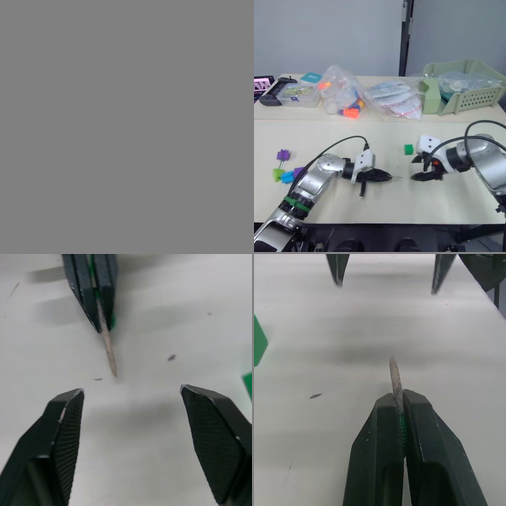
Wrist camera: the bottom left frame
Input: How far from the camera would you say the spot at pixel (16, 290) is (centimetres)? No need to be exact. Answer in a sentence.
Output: The distance from the camera to the spot at pixel (16, 290) is 18 cm.
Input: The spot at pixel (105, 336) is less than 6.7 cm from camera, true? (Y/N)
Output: N
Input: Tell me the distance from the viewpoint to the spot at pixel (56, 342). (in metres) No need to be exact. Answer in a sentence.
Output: In this image, the depth of the spot at pixel (56, 342) is roughly 0.17 m.
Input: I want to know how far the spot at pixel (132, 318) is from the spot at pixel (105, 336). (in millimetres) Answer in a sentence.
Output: Measured point to point, the spot at pixel (132, 318) and the spot at pixel (105, 336) are 33 mm apart.
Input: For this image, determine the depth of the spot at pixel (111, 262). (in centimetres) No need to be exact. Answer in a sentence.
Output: The camera is separated from the spot at pixel (111, 262) by 14 cm.
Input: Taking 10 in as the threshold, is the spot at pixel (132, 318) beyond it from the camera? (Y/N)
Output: N
